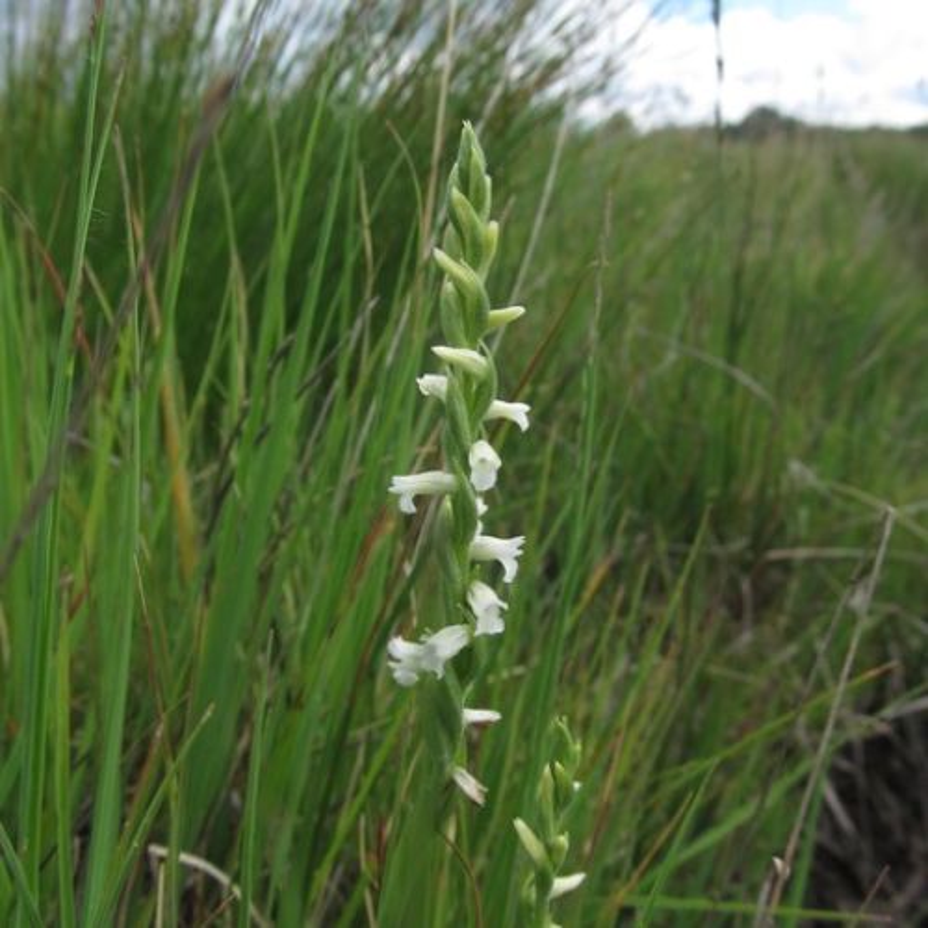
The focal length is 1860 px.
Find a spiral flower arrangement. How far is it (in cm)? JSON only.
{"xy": [461, 468], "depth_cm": 26.3}
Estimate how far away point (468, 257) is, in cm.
26.9
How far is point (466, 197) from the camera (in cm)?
27.1
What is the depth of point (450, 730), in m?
0.267
